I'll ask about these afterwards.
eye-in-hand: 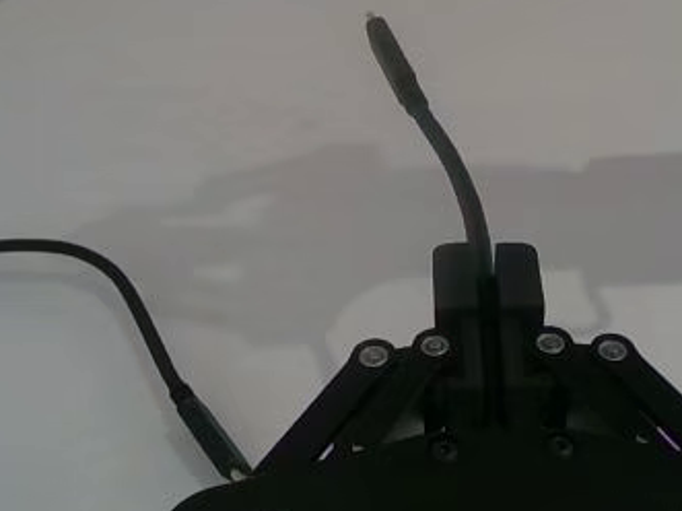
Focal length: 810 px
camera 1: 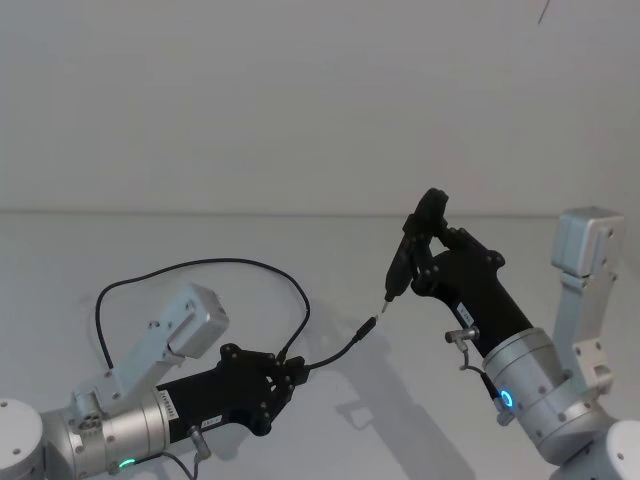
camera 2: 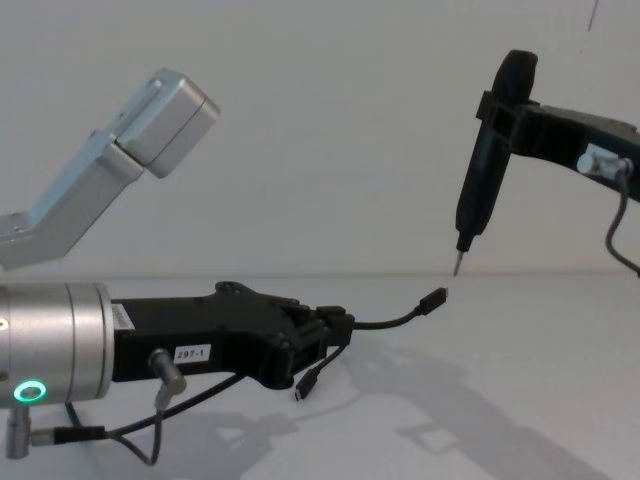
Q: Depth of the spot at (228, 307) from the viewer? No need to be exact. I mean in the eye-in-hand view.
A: The camera is 12 inches from the spot at (228, 307).
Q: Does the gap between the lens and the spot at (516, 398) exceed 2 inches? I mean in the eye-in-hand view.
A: Yep.
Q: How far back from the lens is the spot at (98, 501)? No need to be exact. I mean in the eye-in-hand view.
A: Roughly 10 inches.
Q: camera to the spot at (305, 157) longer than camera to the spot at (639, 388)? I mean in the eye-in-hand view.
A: Yep.
